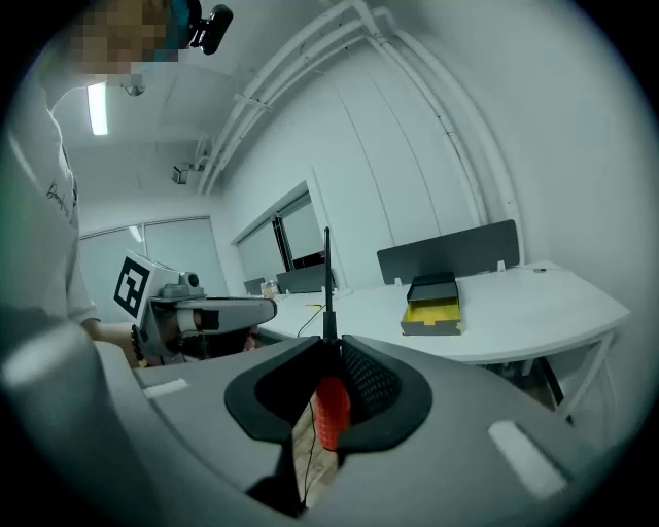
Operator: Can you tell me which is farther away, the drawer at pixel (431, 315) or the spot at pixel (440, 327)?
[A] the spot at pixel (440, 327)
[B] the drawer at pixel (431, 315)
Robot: B
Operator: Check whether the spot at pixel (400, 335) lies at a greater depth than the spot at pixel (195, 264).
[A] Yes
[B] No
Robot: B
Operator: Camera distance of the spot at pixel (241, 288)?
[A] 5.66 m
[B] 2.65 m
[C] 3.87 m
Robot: B
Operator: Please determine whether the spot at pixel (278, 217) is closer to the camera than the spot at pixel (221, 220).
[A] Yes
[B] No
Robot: A
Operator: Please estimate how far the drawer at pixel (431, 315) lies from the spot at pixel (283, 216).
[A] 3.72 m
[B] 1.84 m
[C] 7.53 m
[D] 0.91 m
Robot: B
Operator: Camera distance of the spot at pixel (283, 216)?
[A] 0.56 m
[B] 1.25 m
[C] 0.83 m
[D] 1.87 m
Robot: D
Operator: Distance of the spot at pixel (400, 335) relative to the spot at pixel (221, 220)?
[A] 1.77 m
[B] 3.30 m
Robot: B
